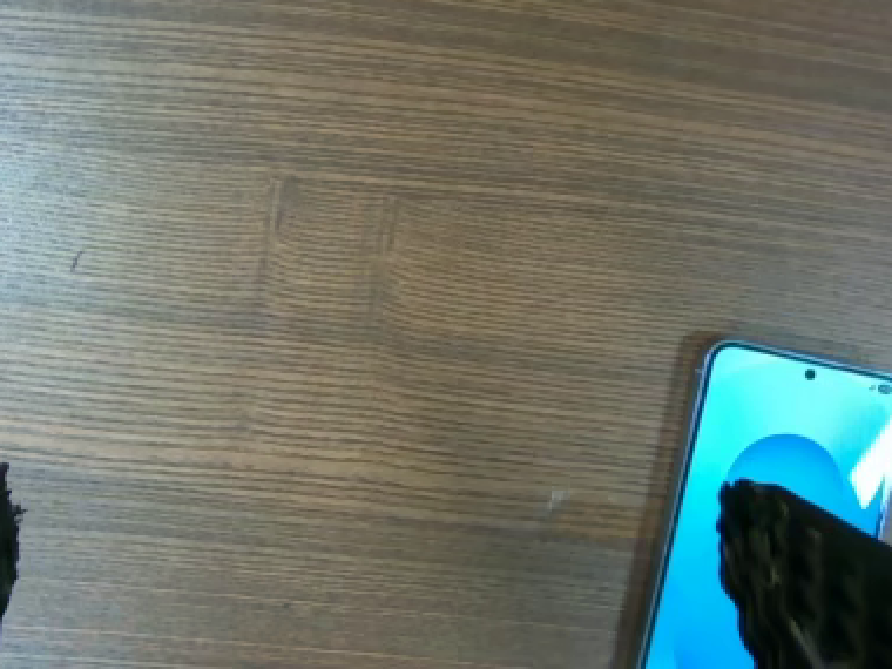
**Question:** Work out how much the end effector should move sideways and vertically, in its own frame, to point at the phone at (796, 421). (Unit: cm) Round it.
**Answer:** Go 14 cm right and 9 cm down.

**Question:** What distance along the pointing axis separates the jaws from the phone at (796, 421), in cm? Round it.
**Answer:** About 13 cm.

